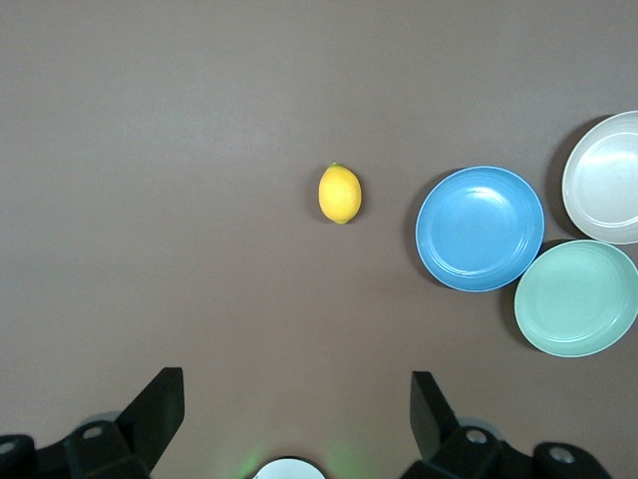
To be level with the lemon at pixel (341, 194), the gripper must still advance four hundred ten millimetres.
For the fingers to point right at the lemon at pixel (341, 194), the wrist-cam view says move up.
The side offset from the fingertips to the lemon at pixel (341, 194) works out to thirty-eight millimetres right.
